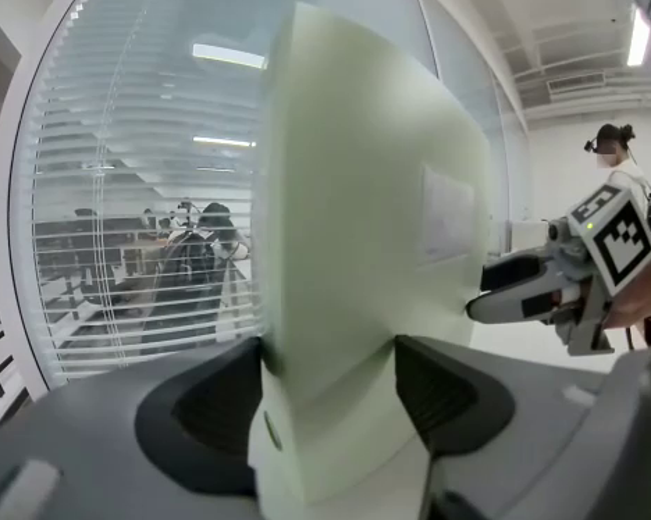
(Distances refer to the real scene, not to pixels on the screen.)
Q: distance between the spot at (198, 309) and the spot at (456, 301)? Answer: 36.9 cm
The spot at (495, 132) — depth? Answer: 93.4 cm
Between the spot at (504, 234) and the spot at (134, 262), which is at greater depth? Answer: the spot at (504, 234)
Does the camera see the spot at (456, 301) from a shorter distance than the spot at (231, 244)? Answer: yes
